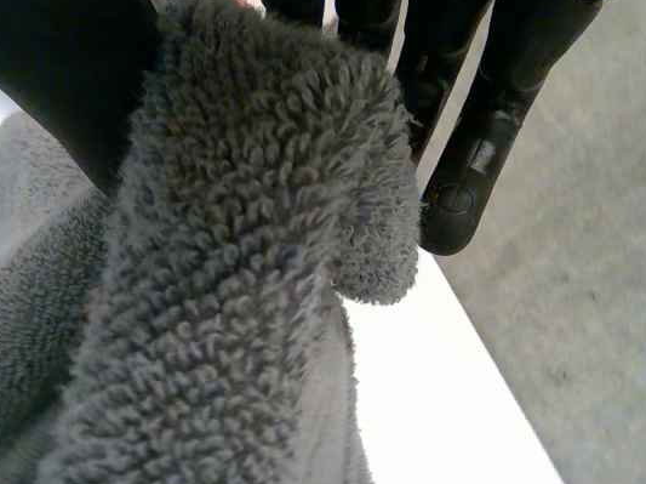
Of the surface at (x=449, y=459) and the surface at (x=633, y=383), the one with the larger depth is the surface at (x=633, y=383).
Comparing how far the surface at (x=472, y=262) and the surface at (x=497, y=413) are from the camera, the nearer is the surface at (x=497, y=413).
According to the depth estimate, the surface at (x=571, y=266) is 27.0 in from the camera.
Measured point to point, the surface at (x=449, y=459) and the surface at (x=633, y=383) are 11.7 in apart.
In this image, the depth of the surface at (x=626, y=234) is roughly 25.5 in.
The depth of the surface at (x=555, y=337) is 27.2 in.
